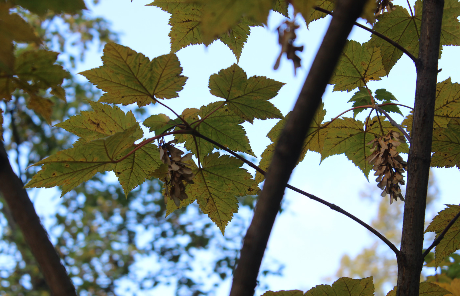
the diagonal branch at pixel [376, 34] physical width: 0.5 centimeters
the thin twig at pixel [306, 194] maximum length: 29.7 centimeters
